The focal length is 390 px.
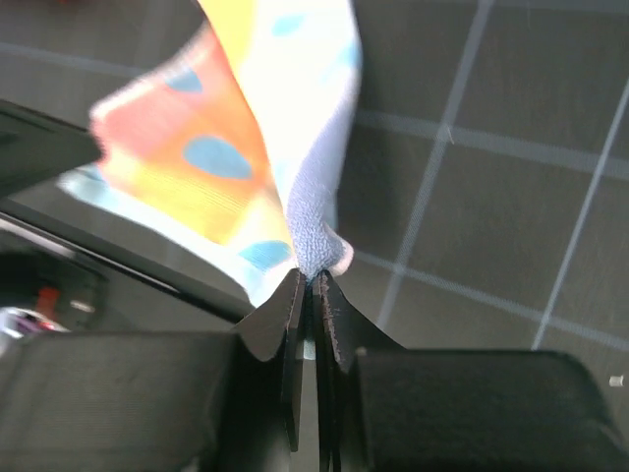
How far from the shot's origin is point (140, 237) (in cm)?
39.3

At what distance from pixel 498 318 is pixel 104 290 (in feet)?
1.24

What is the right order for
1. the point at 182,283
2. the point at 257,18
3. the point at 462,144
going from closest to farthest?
1. the point at 462,144
2. the point at 257,18
3. the point at 182,283

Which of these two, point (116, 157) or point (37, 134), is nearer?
point (37, 134)

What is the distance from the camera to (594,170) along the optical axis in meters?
0.25

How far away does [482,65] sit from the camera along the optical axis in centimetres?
28.0

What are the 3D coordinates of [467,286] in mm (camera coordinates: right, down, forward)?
(110, 37, 278)

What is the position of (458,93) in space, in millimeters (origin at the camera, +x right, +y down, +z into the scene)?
(106, -105, 285)

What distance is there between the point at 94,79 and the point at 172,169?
0.31m

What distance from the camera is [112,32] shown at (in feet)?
1.38

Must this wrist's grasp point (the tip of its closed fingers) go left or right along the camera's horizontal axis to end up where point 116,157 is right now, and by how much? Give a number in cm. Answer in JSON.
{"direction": "left", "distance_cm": 10.3}

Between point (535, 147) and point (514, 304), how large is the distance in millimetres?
110

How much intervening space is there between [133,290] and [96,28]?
299 millimetres

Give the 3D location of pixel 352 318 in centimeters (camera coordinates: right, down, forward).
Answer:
(0.9, 2.1, 9.8)

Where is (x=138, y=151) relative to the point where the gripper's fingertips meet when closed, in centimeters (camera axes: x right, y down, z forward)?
(-9.3, -6.3, 5.7)

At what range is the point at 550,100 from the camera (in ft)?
0.86

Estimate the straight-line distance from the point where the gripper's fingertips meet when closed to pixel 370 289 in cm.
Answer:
16.3

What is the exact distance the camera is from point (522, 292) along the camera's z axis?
26.5 cm

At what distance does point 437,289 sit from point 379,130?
0.432ft

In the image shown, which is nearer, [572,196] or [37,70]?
[572,196]

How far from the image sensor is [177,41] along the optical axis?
0.39 m

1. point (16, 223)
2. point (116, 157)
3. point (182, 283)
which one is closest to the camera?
point (116, 157)

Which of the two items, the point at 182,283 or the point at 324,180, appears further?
the point at 182,283

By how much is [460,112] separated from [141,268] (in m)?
0.33

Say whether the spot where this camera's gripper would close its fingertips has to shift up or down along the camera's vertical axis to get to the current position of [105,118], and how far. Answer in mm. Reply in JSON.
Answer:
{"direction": "up", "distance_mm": 80}

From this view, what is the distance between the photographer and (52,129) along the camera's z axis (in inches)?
7.24

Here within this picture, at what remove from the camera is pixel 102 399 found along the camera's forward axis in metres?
0.03
